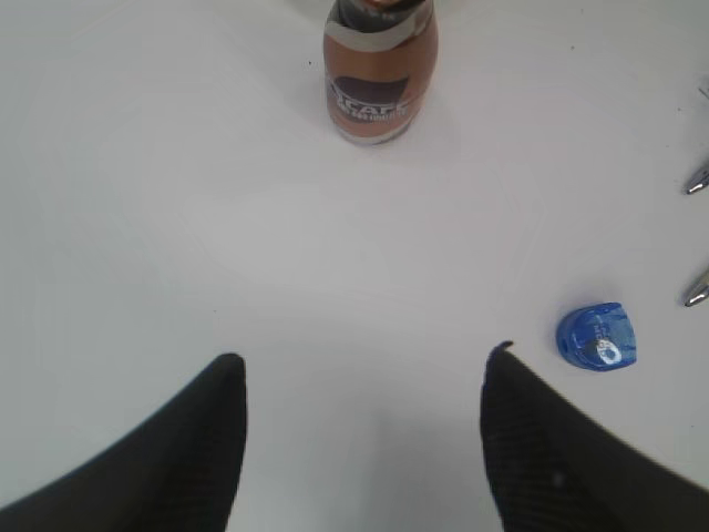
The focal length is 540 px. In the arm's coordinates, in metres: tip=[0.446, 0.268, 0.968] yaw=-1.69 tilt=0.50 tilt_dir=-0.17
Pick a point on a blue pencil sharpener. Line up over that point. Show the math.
Blue pencil sharpener: pixel (598, 338)
Spot straight below the gripper: (351, 345)
Offset right in the image ~ 0.138 m
Offset up in the image ~ 0.006 m
Image right, in the arm's axes = (cos(yaw), sin(yaw)) = (cos(-1.69), sin(-1.69)) = (-0.119, -0.993)
Image up, in the arm's axes = (-sin(yaw), cos(yaw)) = (0.993, -0.119)
Move = offset right * image right + offset up * image up = 0.138 * (-0.119, -0.993) + 0.006 * (0.993, -0.119) = (-0.010, -0.138) m
Target = tip + move = (0.446, 0.268) + (-0.010, -0.138) = (0.436, 0.130) m
Distance to move = sqrt((-0.010)**2 + (-0.138)**2) = 0.138 m
Lined up to begin with (within 0.02 m)? 0.138 >= 0.02, so no
